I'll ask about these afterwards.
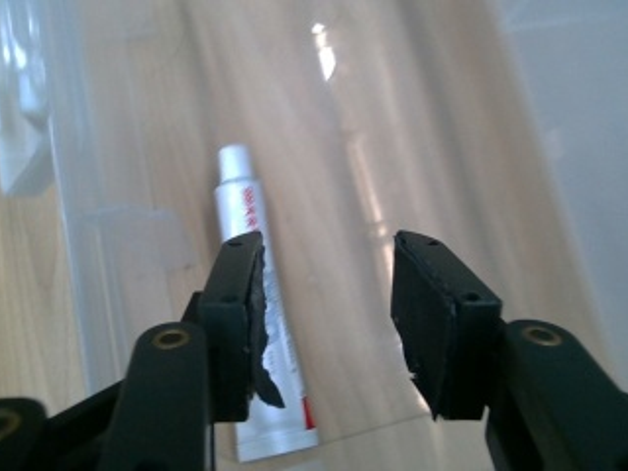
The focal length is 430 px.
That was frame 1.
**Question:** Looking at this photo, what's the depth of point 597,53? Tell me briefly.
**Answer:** I'd say 25.7 centimeters.

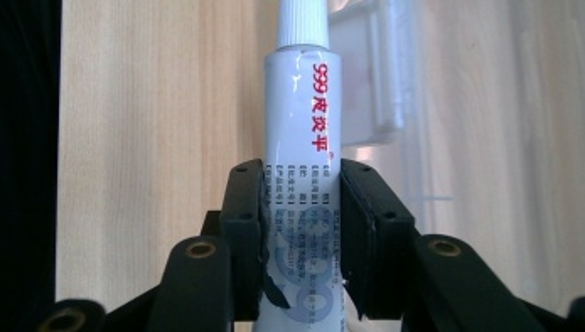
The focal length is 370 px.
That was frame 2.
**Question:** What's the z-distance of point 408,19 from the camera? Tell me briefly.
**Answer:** 27.4 centimeters from the camera.

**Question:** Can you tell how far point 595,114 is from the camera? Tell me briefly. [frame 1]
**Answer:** It's roughly 24.8 centimeters from the lens.

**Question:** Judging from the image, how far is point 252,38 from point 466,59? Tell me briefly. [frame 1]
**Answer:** 11.9 centimeters

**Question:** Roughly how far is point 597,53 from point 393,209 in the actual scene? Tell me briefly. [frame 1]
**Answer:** The distance is about 16.2 centimeters.

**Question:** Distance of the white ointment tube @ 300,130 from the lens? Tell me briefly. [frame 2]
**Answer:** It's 9.8 centimeters away.

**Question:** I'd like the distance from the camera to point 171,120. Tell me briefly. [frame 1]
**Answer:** Depth: 20.7 centimeters.

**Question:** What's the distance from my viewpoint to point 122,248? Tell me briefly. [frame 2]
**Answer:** Roughly 21.0 centimeters.

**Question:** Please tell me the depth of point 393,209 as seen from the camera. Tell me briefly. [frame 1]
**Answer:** 21.7 centimeters from the camera.

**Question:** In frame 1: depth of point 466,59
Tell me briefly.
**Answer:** Depth: 24.1 centimeters.

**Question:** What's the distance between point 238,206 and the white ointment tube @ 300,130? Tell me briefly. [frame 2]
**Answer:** The distance is about 2.9 centimeters.

